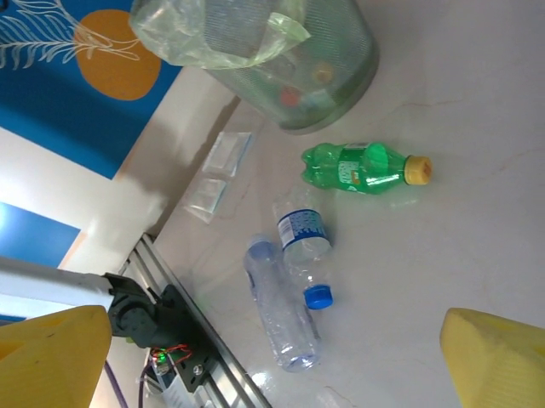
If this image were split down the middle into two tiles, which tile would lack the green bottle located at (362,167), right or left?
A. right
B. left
B
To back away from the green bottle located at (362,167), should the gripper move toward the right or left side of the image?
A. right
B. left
B
